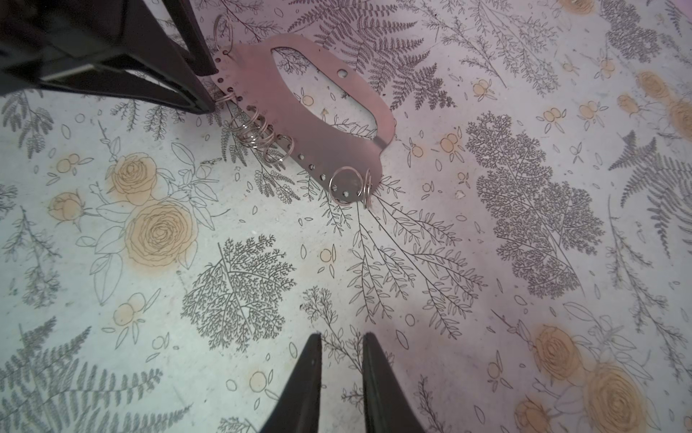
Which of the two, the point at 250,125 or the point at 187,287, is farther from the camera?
the point at 250,125

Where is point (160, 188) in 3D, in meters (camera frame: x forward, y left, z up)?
(0.153, 0.114, 0.013)

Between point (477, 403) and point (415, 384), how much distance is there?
37 millimetres

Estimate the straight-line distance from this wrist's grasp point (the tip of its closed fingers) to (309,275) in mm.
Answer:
58

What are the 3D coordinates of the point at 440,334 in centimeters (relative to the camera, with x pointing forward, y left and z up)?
(14.6, -5.9, -7.0)

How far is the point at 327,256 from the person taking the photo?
15.2 centimetres

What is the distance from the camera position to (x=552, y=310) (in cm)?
15.6

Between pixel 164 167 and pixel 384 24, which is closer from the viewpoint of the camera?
pixel 164 167

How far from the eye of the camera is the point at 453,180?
0.570 feet

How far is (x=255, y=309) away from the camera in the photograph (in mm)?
140

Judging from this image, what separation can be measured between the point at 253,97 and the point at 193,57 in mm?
40

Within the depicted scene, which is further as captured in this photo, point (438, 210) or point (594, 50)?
point (594, 50)

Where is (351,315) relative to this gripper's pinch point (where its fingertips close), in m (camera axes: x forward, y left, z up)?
(0.049, -0.007, -0.008)

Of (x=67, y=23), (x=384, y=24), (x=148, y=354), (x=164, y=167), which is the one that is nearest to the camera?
(x=67, y=23)

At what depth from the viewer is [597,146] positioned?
0.195 m

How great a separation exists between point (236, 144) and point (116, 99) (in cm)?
8.7

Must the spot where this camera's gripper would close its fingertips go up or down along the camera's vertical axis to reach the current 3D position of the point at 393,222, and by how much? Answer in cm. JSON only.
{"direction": "up", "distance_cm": 4.3}

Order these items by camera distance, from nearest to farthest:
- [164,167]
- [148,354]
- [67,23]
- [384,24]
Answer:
[67,23] < [148,354] < [164,167] < [384,24]

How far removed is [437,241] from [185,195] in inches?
6.47

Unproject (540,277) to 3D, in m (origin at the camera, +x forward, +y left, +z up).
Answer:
(0.161, -0.132, -0.042)

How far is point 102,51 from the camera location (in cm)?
8.0

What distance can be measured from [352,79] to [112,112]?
0.550 ft

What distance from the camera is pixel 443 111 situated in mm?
189

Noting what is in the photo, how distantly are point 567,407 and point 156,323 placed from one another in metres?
0.240

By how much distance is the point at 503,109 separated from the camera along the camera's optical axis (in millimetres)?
195

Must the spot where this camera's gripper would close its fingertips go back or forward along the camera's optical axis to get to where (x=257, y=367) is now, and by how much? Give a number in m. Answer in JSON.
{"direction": "forward", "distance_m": 0.038}

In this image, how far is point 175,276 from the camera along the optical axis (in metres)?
0.140
